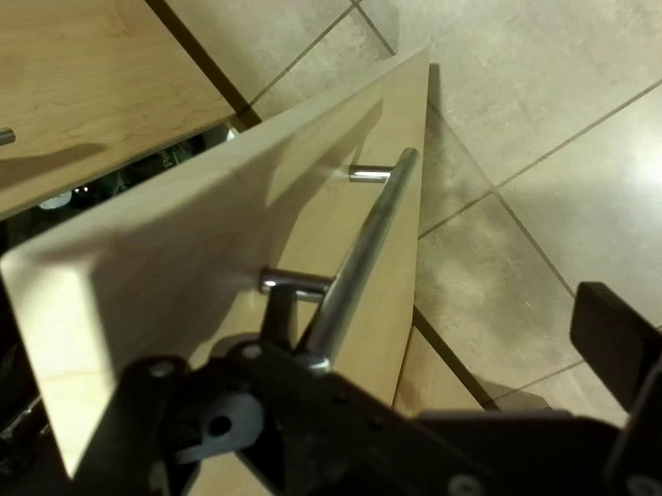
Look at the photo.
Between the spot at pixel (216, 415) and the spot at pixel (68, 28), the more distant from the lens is the spot at pixel (68, 28).
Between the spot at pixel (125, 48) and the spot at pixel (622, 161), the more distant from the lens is the spot at pixel (622, 161).
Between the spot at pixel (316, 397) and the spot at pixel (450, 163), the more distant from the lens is the spot at pixel (450, 163).
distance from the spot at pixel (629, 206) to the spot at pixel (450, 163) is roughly 0.273 m
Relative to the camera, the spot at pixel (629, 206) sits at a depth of 0.749 m.
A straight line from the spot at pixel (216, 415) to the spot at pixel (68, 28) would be 0.538 m long.
